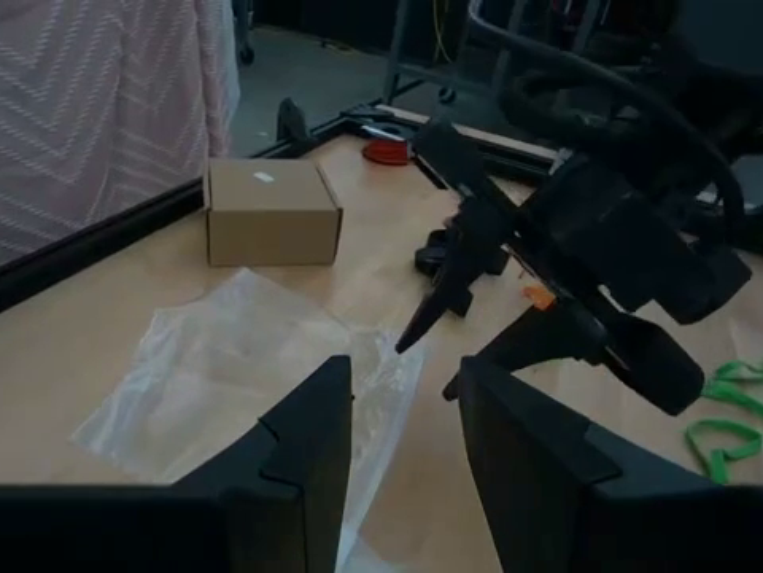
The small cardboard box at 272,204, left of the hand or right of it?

Left

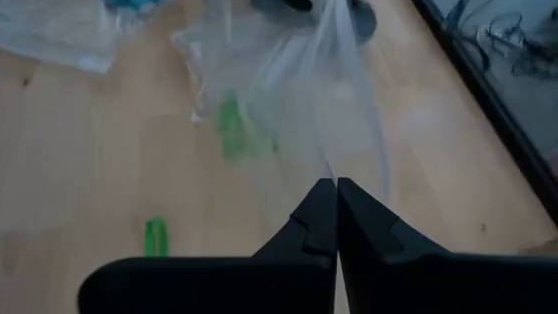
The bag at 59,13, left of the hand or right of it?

Left

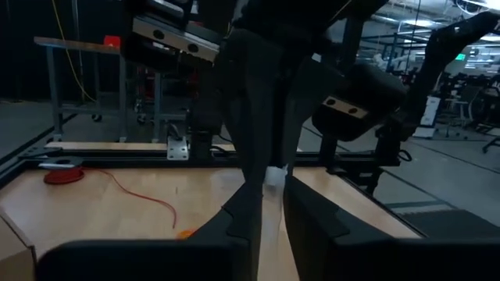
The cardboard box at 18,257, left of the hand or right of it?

Left

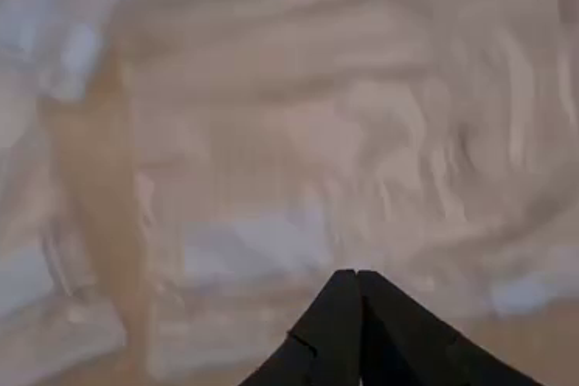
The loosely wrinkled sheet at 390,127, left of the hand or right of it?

Right

